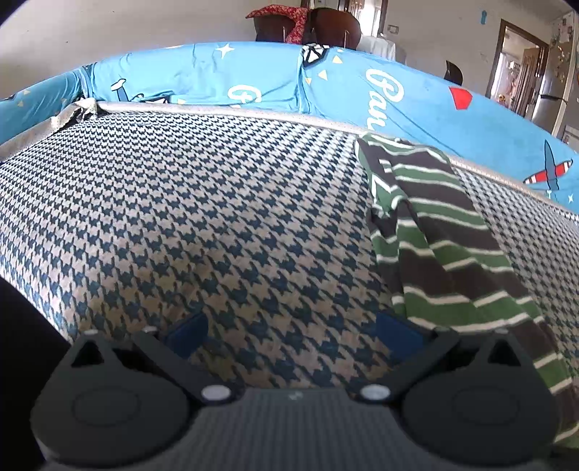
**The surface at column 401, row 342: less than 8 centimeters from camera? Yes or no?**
No.

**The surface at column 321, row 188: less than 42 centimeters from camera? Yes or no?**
Yes.

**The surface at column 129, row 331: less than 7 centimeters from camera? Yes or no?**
No.

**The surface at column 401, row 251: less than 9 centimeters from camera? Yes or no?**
No.

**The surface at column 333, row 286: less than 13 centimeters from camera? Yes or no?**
No.

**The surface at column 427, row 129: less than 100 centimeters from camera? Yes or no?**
Yes.

